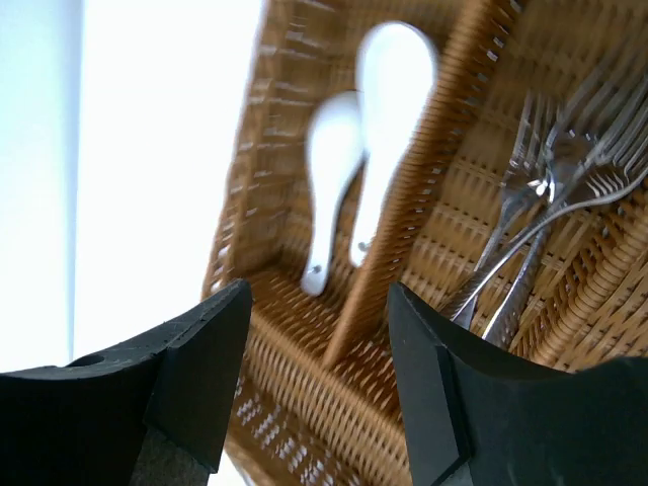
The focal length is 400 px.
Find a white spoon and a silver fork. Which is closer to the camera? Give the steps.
White spoon: pixel (334, 139), depth ≈ 23.3 cm
Silver fork: pixel (588, 182), depth ≈ 17.3 cm
Comparison: 17.3 < 23.3
Closer: silver fork
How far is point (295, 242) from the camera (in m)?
0.292
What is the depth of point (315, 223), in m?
0.269
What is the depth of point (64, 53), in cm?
40.9
